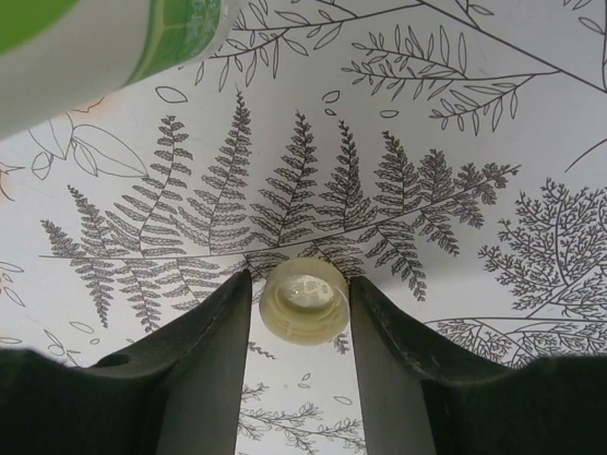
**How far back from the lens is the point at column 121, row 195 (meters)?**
Roughly 0.142 meters

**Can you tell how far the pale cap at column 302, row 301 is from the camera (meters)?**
Roughly 0.153 meters

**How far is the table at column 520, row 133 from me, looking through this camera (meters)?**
Roughly 0.119 meters

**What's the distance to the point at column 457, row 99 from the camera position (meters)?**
Roughly 0.117 meters

